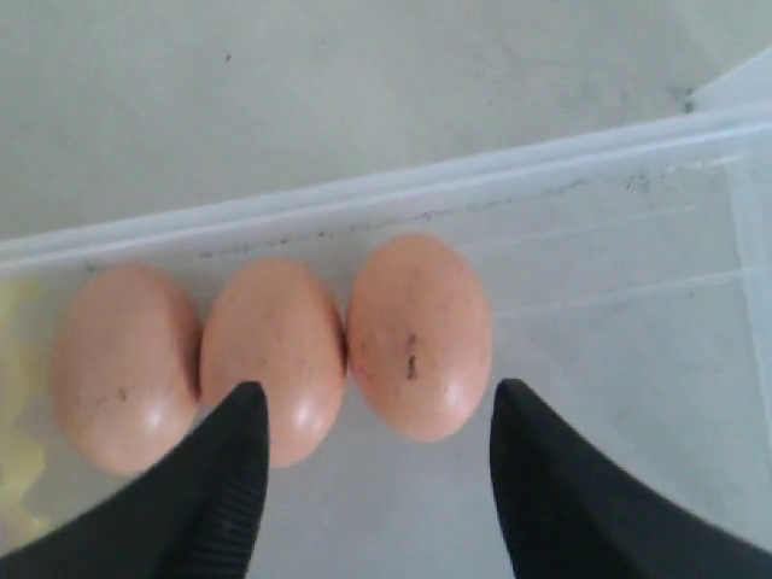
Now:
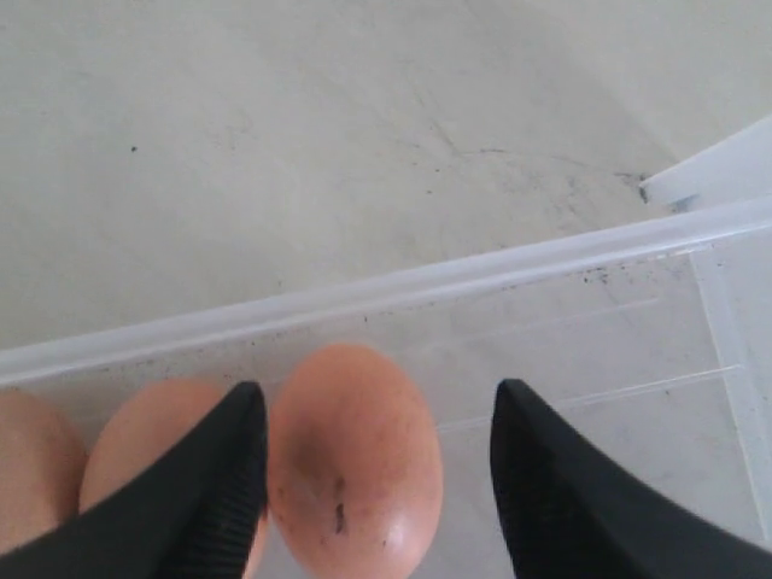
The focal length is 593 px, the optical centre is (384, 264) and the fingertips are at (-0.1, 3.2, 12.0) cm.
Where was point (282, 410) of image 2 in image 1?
[364, 280]
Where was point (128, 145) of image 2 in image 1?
[223, 53]
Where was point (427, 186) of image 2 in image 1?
[490, 97]
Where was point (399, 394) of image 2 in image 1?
[460, 276]
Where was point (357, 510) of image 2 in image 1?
[426, 362]
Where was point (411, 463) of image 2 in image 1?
[469, 331]
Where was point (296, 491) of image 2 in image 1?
[375, 345]
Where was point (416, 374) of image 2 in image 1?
[474, 264]
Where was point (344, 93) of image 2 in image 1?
[418, 12]
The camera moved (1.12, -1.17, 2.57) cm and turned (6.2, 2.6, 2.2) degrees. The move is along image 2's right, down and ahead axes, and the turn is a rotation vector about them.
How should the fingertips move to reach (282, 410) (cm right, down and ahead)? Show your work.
Match in image 1: (364, 280)
Lens distortion: small
Without the rotation = (364, 280) rotated by (-6.2, -2.6, -2.2) degrees = (339, 346)
Shift in y = 346 - 410 = -64 px
Pixels from centre = 346 - 264 = 82 px
Depth = (focal length * move down - pixels from centre * move ahead) / shift = (593 * (-1.17) - 82 * 2.57) / (-64) = (-693.81 - 210.74) / (-64) = -904.55 / (-64) = 14.1 cm
Right of the camera = (x - centre x) * depth / focal length = (282 - 384) * 14.1 / 593 = -2.4 cm
Down from the camera = (y - centre y) * depth / focal length = (410 - 264) * 14.1 / 593 = 3.5 cm
From the fingertips = (right, down, depth) - fingertips = (-2.4, 3.5, 14.1) - (-0.1, 3.2, 12.0) = (-2.3, 0.3, 2.1) cm
Between the fingers? no
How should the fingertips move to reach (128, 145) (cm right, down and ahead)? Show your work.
Match in image 1: (223, 53)
Lens distortion: small
Without the rotation = (223, 53) rotated by (-6.2, -2.6, -2.2) degrees = (193, 127)
Shift in x = 193 - 128 = 65 px
Pixels from centre = 193 - 384 = -191 px
Depth = (focal length * move right - pixels from centre * move ahead) / shift = (593 * 1.12 - (-191) * 2.57) / 65 = (664.16 - (-490.87)) / 65 = 1155.03 / 65 = 17.8 cm
Right of the camera = (x - centre x) * depth / focal length = (128 - 384) * 17.8 / 593 = -7.7 cm
Down from the camera = (y - centre y) * depth / focal length = (145 - 264) * 17.8 / 593 = -3.6 cm
From the fingertips = (right, down, depth) - fingertips = (-7.7, -3.6, 17.8) - (-0.1, 3.2, 12.0) = (-7.6, -6.8, 5.8) cm
Between the fingers? no
